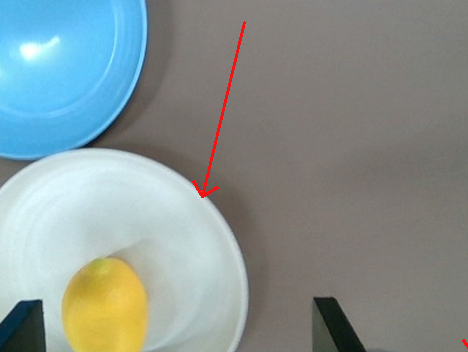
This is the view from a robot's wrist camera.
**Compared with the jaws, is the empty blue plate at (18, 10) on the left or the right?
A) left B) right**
A

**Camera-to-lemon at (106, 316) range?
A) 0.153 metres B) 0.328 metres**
B

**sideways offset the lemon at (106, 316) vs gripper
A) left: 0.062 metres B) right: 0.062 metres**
A

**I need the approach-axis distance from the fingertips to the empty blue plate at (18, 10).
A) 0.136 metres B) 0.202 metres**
B

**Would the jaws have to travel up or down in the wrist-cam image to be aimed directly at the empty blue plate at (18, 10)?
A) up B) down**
A

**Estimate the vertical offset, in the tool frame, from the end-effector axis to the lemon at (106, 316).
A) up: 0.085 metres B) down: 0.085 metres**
B

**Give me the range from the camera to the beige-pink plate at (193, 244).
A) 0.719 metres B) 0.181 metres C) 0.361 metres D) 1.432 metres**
C

